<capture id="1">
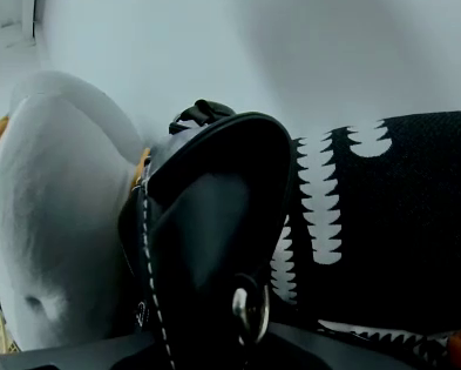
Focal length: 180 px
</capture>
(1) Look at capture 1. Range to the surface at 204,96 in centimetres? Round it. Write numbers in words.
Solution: thirty-three centimetres
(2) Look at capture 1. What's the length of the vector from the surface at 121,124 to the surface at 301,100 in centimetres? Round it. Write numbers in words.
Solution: thirty-five centimetres
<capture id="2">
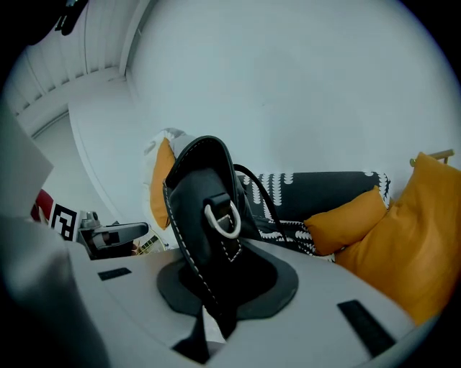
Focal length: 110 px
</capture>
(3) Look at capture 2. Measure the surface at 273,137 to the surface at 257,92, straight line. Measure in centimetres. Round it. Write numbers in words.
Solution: twenty-three centimetres
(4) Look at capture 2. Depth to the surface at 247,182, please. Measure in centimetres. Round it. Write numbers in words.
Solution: sixty-eight centimetres
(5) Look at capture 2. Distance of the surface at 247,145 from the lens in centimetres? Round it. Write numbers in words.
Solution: fifty-nine centimetres
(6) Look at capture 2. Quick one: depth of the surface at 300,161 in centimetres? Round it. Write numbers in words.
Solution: forty-eight centimetres
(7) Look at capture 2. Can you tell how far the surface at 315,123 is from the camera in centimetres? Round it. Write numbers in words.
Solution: thirty-five centimetres
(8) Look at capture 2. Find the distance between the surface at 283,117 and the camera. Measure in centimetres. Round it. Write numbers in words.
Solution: forty-two centimetres
